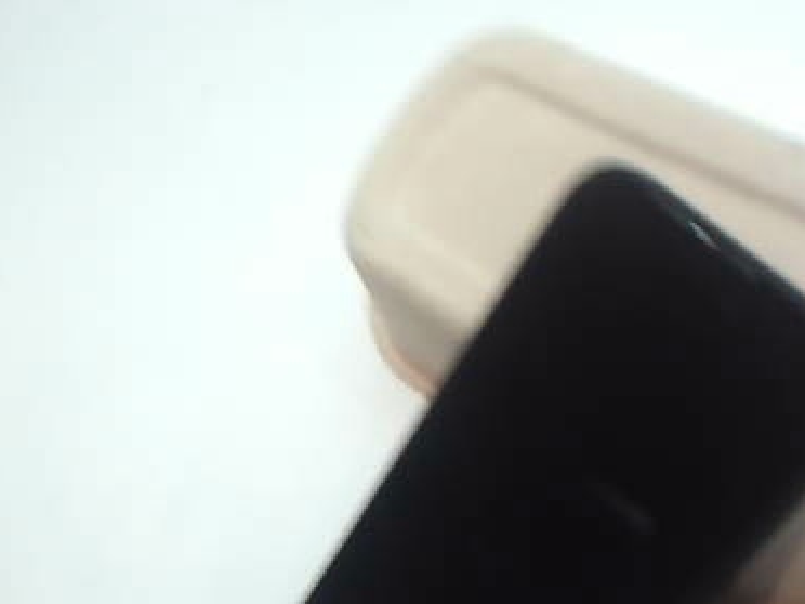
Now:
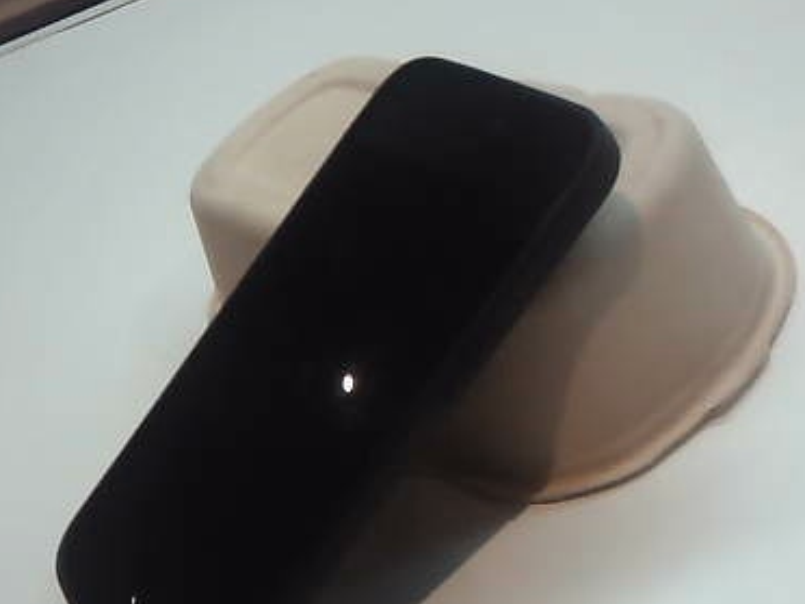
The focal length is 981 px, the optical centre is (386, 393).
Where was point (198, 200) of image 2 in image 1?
[355, 251]
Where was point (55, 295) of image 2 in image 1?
[194, 260]
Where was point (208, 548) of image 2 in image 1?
out of view
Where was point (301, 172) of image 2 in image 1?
[468, 237]
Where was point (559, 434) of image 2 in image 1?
[783, 582]
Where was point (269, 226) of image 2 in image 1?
[443, 320]
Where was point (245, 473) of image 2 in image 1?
out of view
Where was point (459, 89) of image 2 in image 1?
[674, 247]
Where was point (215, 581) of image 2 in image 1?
out of view
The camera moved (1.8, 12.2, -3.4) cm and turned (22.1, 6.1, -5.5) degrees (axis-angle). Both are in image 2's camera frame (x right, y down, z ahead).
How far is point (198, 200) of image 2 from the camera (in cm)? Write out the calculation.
In image 1: (355, 251)
Lens distortion: small
With the camera's turn undone = (355, 251) rotated by (-22.1, -6.1, 5.5) degrees = (242, 628)
Parallax in y = 628 - 200 = 428 px
Pixels from centre = 628 - 393 = 235 px
Depth = (focal length * move down - pixels from centre * move ahead) / parallax = (981 * 12.2 - 235 * (-3.4)) / 428 = (11968.2 - (-799)) / 428 = 12767.2 / 428 = 29.8 cm
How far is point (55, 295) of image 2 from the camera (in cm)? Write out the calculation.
In image 1: (194, 260)
Lens distortion: small
With the camera's turn undone = (194, 260) rotated by (-22.1, -6.1, 5.5) degrees = (72, 621)
Parallax in y = 621 - 295 = 326 px
Pixels from centre = 621 - 393 = 228 px
Depth = (focal length * move down - pixels from centre * move ahead) / parallax = (981 * 12.2 - 228 * (-3.4)) / 326 = (11968.2 - (-775.2)) / 326 = 12743.4 / 326 = 39.1 cm
